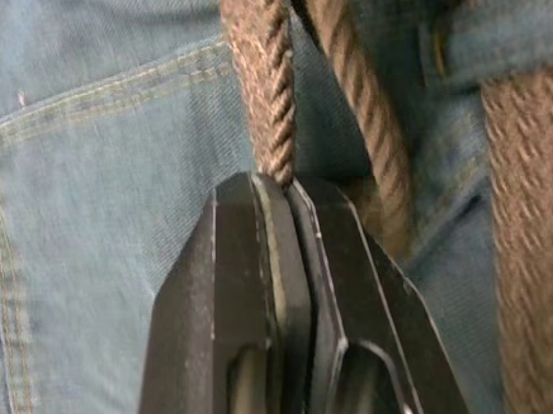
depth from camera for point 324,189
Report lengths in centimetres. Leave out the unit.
8.2
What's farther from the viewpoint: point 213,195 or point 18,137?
point 18,137
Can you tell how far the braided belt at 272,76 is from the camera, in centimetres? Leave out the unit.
8.0
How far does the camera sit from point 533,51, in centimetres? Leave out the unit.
8.5
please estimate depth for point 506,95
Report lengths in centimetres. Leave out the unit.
9.6
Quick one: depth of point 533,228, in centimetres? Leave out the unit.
9.6
